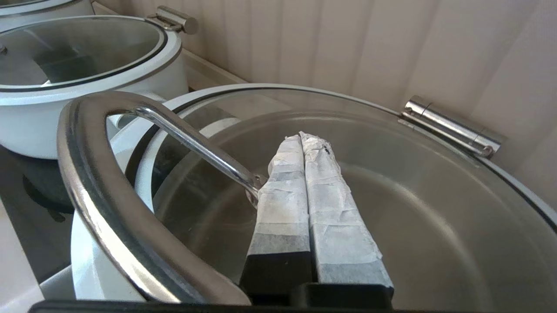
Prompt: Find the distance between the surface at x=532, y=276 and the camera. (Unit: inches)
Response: The camera is 7.6 inches from the surface at x=532, y=276.

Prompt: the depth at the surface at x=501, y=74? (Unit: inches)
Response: 11.4 inches, roughly.

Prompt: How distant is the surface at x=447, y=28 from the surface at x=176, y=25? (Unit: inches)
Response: My estimate is 17.7 inches.

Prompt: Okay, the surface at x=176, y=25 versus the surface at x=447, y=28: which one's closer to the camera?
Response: It looks like the surface at x=447, y=28 is nearer.

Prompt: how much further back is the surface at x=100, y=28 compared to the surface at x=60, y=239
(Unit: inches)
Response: Depth difference is 9.1 inches.

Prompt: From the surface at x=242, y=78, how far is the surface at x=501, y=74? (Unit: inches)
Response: Looks like 17.2 inches.

